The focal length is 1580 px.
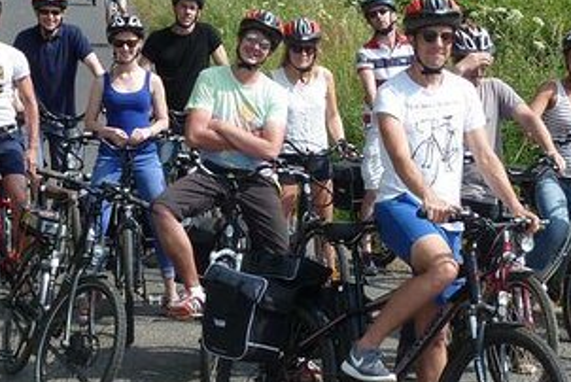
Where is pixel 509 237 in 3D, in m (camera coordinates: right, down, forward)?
(1.00, 0.21, 7.02)

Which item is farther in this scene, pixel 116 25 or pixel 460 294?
pixel 116 25

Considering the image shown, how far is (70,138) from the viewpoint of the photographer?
10.4m

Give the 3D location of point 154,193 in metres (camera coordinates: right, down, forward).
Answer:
(-0.80, 0.02, 9.59)

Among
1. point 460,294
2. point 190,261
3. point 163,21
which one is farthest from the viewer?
point 163,21

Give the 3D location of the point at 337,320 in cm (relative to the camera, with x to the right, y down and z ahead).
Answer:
(23, 56, 690)

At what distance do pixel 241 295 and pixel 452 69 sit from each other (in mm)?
2978

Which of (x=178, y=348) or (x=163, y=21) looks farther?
(x=163, y=21)

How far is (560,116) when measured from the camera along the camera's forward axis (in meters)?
9.80

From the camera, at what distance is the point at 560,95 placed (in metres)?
9.83

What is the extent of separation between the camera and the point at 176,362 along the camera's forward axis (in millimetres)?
8928

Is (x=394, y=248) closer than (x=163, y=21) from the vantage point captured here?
Yes

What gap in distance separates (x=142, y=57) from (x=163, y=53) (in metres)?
0.41

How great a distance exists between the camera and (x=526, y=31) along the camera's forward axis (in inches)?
730

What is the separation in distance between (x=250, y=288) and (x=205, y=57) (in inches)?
185

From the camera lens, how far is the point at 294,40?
30.4ft

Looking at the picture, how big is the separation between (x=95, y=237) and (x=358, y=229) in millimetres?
1704

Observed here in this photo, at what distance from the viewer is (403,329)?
7020 mm

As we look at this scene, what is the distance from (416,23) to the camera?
262 inches

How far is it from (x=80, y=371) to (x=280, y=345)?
3.85 ft

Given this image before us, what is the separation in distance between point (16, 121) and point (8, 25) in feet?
109

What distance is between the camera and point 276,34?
870cm

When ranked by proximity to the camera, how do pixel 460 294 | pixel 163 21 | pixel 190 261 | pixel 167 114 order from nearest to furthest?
pixel 460 294, pixel 190 261, pixel 167 114, pixel 163 21
